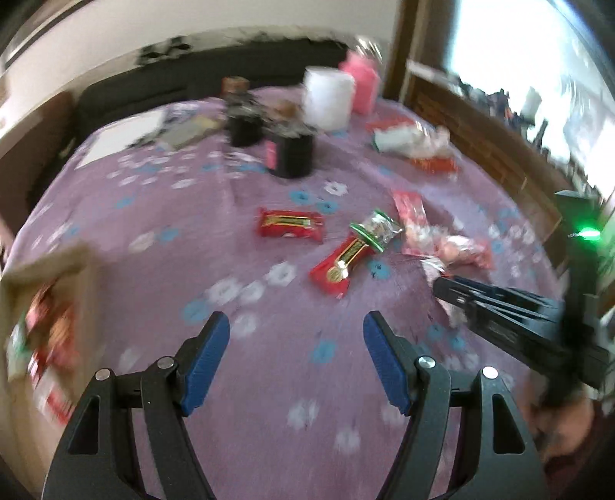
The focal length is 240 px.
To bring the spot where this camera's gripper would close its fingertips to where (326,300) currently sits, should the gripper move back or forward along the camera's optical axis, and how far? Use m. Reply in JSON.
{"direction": "forward", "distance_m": 0.061}

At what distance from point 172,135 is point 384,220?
0.38 metres

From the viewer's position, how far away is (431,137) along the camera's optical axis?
0.995 feet

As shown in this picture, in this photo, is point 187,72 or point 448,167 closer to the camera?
point 448,167

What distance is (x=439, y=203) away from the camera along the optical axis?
0.898 ft

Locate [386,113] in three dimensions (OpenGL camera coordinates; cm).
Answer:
(21.6, 33.2, -46.7)

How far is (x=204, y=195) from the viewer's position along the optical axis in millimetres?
256

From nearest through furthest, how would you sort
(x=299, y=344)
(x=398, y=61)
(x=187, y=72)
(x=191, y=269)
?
(x=299, y=344) → (x=191, y=269) → (x=187, y=72) → (x=398, y=61)

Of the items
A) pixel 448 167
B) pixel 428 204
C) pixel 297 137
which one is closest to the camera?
pixel 297 137

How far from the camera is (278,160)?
26.5 centimetres

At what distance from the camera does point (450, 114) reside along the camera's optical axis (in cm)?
80.8

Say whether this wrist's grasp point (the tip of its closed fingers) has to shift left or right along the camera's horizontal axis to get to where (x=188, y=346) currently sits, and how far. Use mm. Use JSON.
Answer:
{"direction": "left", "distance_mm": 42}

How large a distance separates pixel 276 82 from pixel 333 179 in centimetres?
122.9

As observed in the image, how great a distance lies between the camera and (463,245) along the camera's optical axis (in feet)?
0.72

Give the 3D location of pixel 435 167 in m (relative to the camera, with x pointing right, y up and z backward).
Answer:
(0.227, 0.137, -0.322)

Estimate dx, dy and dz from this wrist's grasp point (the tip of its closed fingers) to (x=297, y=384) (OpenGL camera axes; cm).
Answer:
(0.1, -5.8, -1.8)

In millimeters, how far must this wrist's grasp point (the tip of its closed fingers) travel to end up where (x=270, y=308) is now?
57

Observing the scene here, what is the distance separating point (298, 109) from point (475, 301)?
10.32 inches

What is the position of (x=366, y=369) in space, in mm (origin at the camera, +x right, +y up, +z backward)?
(52, -88, -157)

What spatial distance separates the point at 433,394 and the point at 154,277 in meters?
0.22

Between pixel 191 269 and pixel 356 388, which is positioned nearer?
pixel 356 388

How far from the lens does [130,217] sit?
0.23 metres

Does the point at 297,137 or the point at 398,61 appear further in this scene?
the point at 398,61

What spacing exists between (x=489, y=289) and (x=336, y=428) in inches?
6.62

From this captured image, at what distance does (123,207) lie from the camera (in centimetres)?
24.1

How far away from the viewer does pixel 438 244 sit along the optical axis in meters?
0.23

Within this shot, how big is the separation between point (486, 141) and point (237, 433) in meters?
1.13
